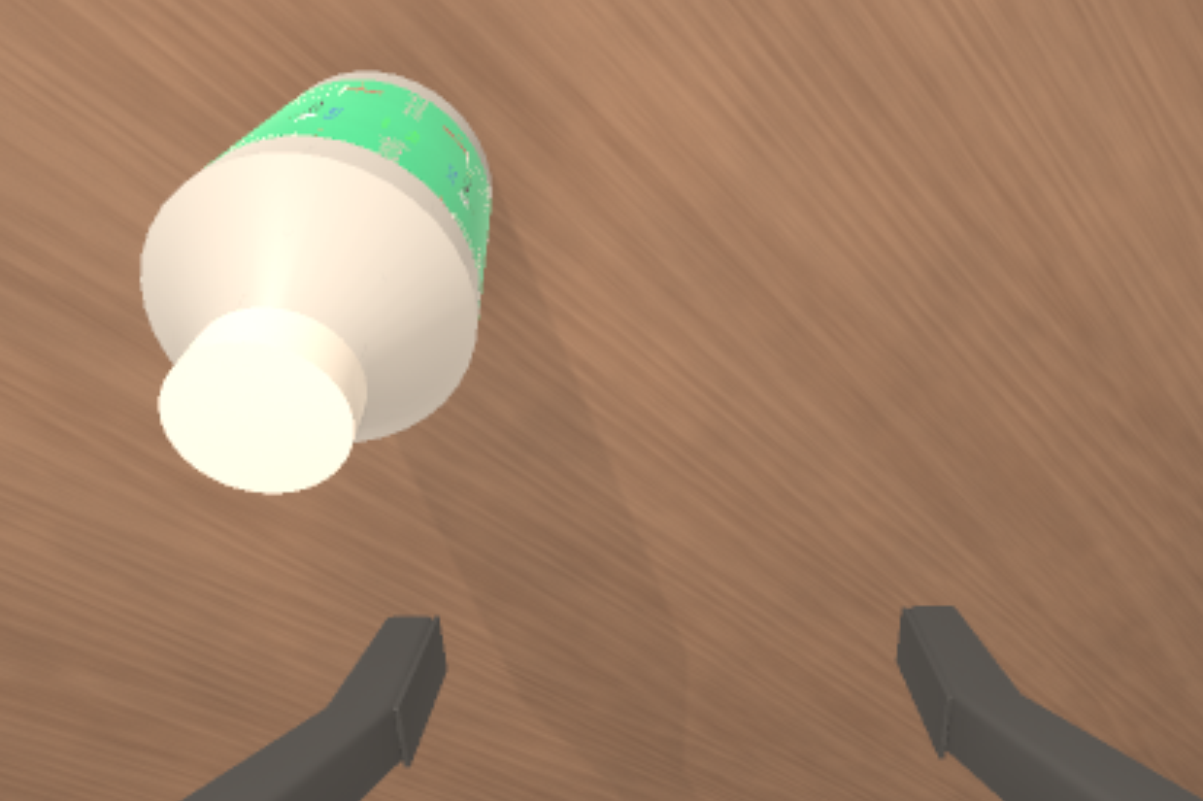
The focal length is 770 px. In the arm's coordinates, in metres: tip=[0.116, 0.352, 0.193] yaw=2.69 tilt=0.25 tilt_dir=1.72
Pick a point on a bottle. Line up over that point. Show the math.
Bottle: pixel (318, 281)
Where the gripper would land: (594, 275)
Gap right in the picture ≈ -0.055 m
Gap up in the picture ≈ 0.052 m
Picture right, in the arm's axes = (cos(yaw), sin(yaw)) = (cos(2.69), sin(2.69)) = (-0.900, 0.436)
Picture up, in the arm's axes = (-sin(yaw), cos(yaw)) = (-0.436, -0.900)
Move = gap right × picture right + gap up × picture up = -0.055 × (-0.900, 0.436) + 0.052 × (-0.436, -0.900) = (0.027, -0.071) m
Target = tip + move = (0.116, 0.352) + (0.027, -0.071) = (0.143, 0.281) m
Length of the move = √(0.027² + (-0.071)²) = 0.076 m
Already lined up (within 0.02 m)? 0.076 ≥ 0.02, so no
